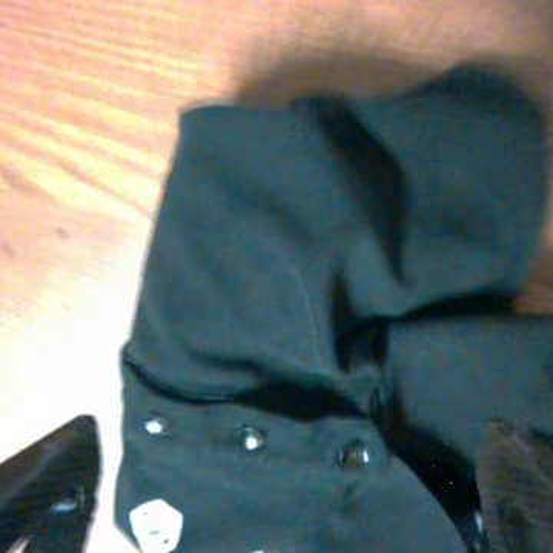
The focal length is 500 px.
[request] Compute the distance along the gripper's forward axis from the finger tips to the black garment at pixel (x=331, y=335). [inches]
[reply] 3.5
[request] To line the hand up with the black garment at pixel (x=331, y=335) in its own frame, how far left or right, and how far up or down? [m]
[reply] 0.015 right and 0.027 down
